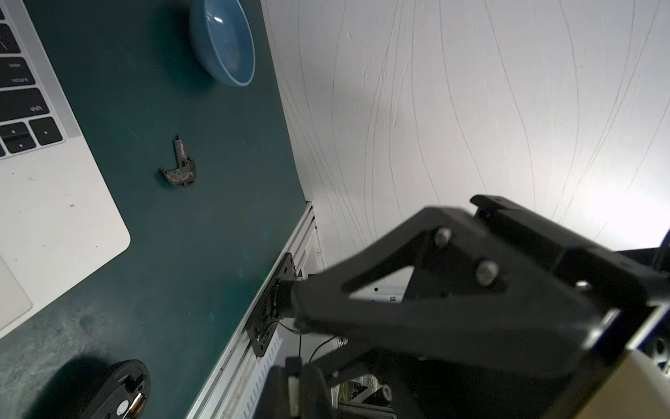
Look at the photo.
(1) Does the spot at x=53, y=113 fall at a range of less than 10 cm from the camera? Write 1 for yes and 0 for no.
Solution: 0
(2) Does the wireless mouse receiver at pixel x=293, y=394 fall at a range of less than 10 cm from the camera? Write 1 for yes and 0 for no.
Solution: 1
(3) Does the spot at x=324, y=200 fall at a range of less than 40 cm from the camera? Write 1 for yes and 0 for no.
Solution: 0
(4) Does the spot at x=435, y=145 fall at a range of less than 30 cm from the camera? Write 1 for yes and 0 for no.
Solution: 0
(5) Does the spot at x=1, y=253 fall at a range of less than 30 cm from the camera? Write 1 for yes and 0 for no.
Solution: 1
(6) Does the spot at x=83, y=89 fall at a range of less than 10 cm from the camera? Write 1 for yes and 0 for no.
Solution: 0
